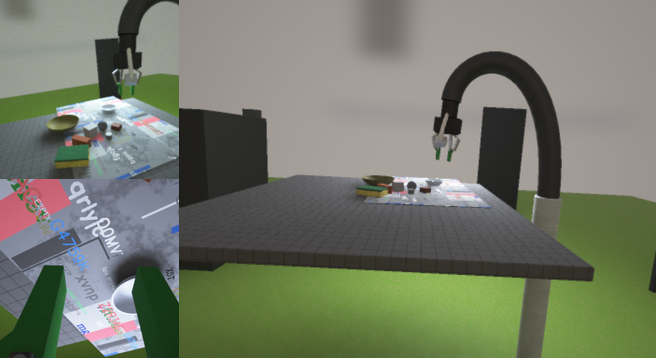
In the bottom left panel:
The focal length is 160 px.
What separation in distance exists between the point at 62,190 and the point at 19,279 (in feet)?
0.500

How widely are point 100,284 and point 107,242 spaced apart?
0.078 meters

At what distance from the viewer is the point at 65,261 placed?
0.228 m

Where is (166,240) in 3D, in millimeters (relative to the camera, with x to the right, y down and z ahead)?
(104, -38, 214)

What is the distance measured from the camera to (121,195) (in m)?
0.176

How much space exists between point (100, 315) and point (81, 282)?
9.6cm

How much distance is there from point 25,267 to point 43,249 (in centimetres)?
4.5

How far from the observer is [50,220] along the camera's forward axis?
7.47 inches

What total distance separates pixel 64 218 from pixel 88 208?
0.031m

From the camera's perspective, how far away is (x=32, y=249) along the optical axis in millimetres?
213

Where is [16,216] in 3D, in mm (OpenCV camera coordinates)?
(-86, -61, 185)

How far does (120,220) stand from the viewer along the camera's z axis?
194 mm

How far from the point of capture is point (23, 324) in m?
0.053

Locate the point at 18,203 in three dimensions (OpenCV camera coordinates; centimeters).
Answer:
(-8.0, -7.3, 17.6)

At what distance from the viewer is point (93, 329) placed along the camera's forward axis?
343mm

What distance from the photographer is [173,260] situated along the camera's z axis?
0.776ft

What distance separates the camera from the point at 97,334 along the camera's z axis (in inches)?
14.03

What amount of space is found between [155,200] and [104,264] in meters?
0.104
